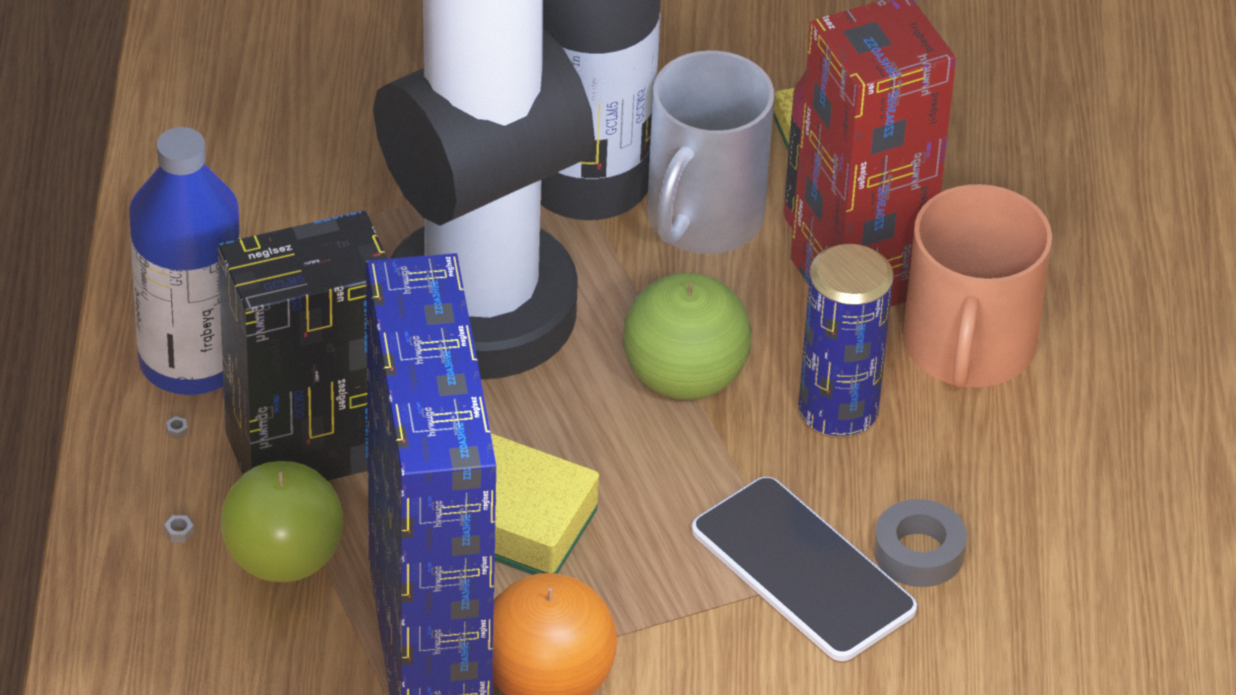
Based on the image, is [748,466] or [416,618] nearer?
[416,618]

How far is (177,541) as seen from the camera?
2.992 m

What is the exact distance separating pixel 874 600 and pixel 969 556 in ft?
0.259

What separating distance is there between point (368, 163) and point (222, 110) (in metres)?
0.115

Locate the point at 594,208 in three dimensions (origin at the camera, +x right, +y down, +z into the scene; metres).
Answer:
(-0.016, -0.094, 3.196)

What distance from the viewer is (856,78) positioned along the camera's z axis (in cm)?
299.1

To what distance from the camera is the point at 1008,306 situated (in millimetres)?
3059

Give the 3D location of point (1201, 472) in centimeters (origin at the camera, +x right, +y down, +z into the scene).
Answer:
(38.0, 8.1, 306.4)

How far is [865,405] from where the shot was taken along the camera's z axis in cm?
305.4

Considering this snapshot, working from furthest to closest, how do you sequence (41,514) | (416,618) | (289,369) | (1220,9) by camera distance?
(41,514) > (1220,9) > (289,369) > (416,618)

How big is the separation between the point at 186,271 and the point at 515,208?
0.704ft

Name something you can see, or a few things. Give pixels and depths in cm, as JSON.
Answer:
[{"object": "phone", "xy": [804, 568], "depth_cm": 298.4}, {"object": "box", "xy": [871, 133], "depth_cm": 302.3}]

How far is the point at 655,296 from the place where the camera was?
10.022 ft

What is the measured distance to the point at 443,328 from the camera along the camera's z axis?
108.24 inches

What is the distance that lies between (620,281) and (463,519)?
0.489 m

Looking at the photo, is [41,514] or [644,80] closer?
[644,80]

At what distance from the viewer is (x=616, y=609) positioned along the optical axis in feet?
9.733

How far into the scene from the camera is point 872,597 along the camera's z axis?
9.741 feet
